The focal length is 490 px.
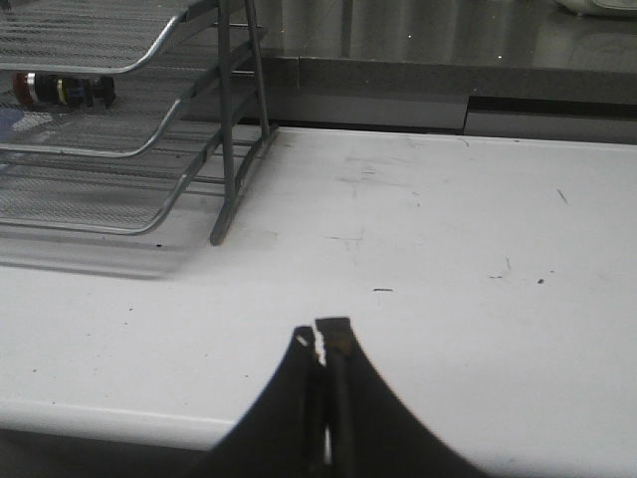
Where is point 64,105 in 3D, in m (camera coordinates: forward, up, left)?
(0.448, 0.111, 0.228)

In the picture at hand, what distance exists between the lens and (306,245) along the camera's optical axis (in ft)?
1.446

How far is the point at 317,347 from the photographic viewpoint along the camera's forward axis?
100 millimetres

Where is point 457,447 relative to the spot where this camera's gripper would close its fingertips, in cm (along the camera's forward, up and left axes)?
(15.7, -9.0, -7.5)

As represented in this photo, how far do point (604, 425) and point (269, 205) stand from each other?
33.4cm

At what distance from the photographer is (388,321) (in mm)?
358

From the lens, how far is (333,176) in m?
0.558

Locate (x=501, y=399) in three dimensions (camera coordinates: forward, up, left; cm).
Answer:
(30.0, -10.5, -11.3)

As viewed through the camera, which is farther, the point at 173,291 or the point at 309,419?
the point at 173,291

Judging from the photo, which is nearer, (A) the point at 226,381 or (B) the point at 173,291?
(A) the point at 226,381

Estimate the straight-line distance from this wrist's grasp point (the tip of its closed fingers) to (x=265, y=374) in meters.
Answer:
0.211

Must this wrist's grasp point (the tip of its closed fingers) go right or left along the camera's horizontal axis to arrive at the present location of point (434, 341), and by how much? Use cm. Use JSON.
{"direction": "right", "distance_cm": 8.0}

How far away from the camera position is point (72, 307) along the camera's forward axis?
0.366 m

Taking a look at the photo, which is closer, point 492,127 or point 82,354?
point 82,354

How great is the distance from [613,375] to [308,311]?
20.6cm

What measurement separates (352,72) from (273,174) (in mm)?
181

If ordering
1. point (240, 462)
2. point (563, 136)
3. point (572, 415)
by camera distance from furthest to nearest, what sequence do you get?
point (563, 136), point (572, 415), point (240, 462)

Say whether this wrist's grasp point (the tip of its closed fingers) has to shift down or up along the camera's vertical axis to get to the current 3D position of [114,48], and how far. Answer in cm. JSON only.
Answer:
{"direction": "up", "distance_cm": 17.1}

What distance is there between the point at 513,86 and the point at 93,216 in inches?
20.00

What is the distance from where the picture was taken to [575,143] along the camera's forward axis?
2.120ft

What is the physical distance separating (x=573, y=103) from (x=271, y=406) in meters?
0.668

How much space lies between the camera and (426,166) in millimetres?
584

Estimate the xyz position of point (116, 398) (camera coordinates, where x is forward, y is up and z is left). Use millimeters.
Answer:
(298, -103, 120)

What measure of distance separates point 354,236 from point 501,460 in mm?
230

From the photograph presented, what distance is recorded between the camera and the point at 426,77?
2.038ft

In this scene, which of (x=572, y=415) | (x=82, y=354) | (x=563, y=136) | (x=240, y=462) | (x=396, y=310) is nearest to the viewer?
(x=240, y=462)

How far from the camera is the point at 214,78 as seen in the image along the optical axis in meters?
0.430
